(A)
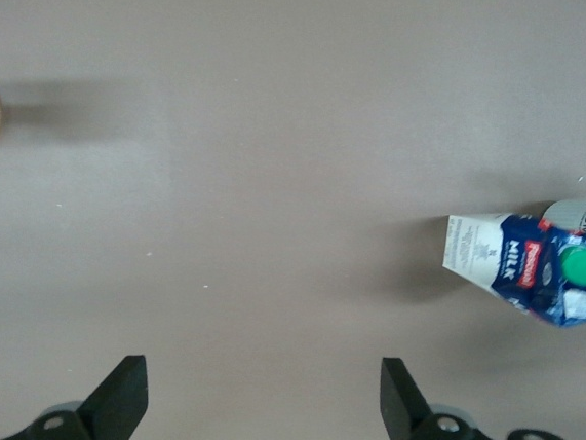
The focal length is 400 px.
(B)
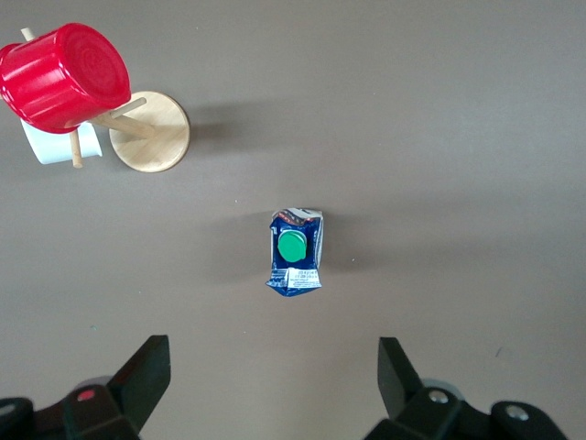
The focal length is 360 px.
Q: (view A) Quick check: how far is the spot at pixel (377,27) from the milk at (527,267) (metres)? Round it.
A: 0.33 m
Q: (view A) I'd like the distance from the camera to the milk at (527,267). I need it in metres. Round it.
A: 0.39 m
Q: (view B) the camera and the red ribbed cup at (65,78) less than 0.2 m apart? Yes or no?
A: No
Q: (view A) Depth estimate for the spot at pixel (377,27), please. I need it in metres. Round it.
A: 0.50 m
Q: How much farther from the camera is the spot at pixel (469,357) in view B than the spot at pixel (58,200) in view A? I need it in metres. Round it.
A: 0.10 m
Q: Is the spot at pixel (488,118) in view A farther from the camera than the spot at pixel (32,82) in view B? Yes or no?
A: Yes
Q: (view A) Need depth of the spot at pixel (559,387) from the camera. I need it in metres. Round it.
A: 0.56 m
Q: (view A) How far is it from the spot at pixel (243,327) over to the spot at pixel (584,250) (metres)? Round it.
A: 0.39 m
